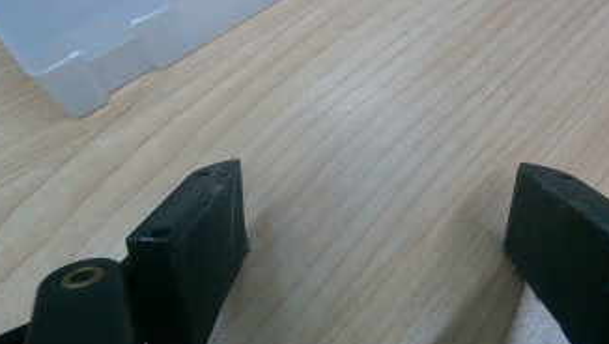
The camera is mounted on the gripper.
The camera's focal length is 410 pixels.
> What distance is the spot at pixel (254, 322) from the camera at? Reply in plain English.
The camera is separated from the spot at pixel (254, 322) by 9.8 cm.
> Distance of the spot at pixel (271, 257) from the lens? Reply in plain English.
From the lens, the spot at pixel (271, 257) is about 10.5 cm away.
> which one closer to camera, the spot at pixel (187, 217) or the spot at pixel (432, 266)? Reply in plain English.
Between the spot at pixel (187, 217) and the spot at pixel (432, 266), the one closer to the camera is the spot at pixel (187, 217).
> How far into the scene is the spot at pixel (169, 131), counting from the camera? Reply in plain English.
Along the camera's viewing axis, the spot at pixel (169, 131) is 12.6 cm out.
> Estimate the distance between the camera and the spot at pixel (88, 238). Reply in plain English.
Relative to the camera, the spot at pixel (88, 238) sits at a depth of 11.2 cm.
